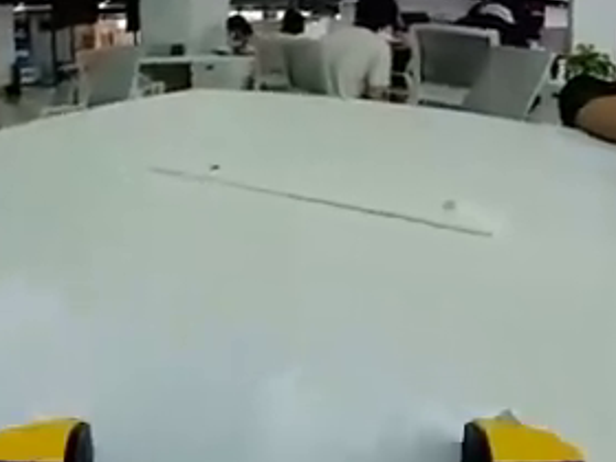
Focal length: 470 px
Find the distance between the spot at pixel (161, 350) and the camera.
0.167m

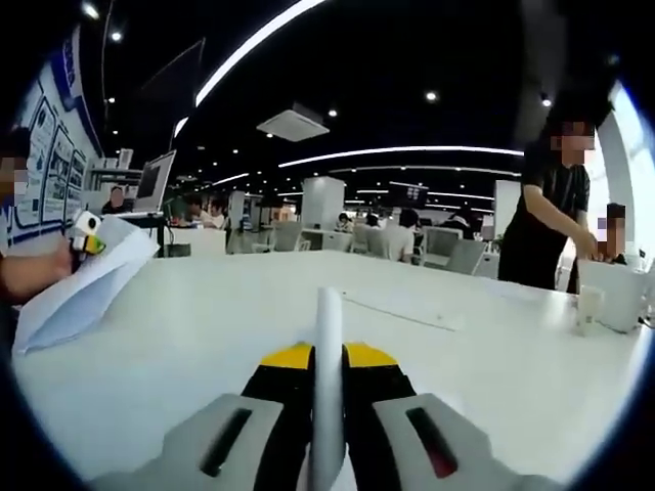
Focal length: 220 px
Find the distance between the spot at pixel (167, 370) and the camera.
0.131m

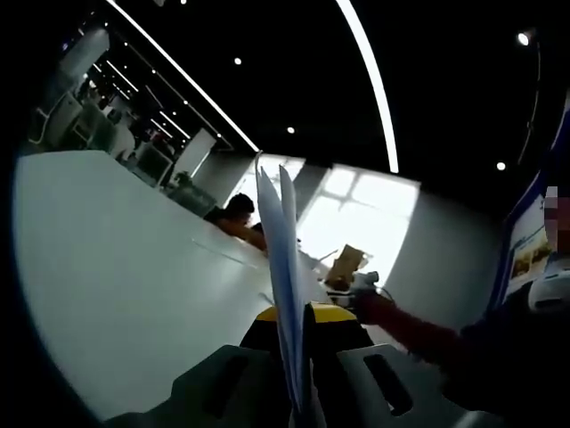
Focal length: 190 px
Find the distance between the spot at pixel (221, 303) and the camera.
0.231m

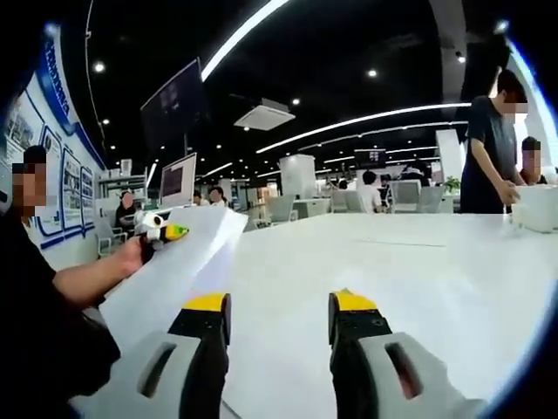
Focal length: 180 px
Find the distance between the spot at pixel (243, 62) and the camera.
1.949m

